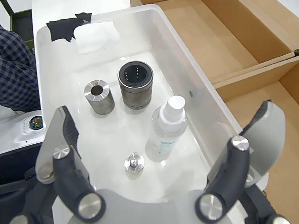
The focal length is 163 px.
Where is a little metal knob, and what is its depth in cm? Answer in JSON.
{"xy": [133, 162], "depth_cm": 22.2}
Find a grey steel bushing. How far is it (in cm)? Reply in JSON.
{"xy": [99, 94], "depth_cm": 23.9}
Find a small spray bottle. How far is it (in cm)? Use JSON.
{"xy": [168, 126], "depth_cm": 15.9}
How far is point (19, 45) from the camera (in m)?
0.539
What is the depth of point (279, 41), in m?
0.297
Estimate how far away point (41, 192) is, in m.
0.076
